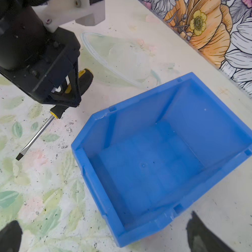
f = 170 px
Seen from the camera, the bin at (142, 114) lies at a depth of 30.2 cm.
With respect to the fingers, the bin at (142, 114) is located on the right.
